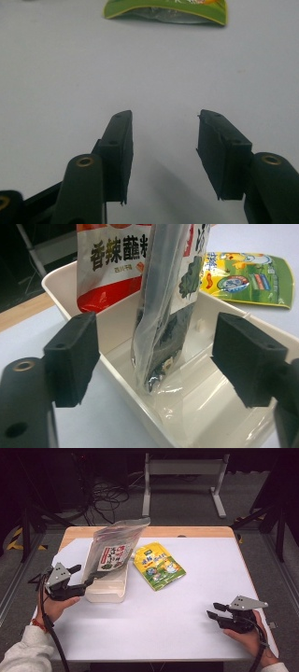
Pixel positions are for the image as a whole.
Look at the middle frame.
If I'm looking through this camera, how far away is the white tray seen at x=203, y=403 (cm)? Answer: 19.1 centimetres
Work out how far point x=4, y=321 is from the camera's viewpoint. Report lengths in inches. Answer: 14.0 inches
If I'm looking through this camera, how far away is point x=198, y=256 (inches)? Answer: 5.3 inches
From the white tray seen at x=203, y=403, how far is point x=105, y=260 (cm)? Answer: 17.1 centimetres
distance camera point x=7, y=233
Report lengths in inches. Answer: 51.6 inches
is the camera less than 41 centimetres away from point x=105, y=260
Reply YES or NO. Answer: YES
